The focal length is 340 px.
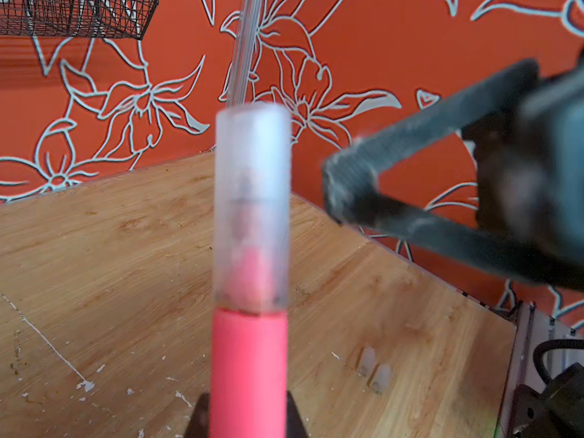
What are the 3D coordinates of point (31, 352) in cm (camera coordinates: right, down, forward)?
(-28.7, 13.8, 33.1)

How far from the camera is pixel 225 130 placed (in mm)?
62

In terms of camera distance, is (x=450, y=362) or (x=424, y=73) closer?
(x=450, y=362)

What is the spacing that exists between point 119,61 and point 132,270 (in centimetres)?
38.4

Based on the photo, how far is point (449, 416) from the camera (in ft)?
1.435

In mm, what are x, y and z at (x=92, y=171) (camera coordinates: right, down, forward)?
(-413, -92, 642)

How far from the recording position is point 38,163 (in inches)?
21.44

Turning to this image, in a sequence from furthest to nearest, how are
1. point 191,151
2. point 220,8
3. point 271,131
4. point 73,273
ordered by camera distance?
point 191,151, point 220,8, point 73,273, point 271,131

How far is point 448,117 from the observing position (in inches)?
4.22

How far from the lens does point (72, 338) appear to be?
0.359 m

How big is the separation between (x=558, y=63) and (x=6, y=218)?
0.869 meters

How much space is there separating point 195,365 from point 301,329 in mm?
156

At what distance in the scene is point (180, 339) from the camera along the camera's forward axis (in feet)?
1.323

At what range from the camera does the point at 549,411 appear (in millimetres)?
399

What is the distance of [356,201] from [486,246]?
0.154 feet

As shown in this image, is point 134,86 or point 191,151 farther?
point 191,151

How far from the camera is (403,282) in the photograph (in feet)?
2.071
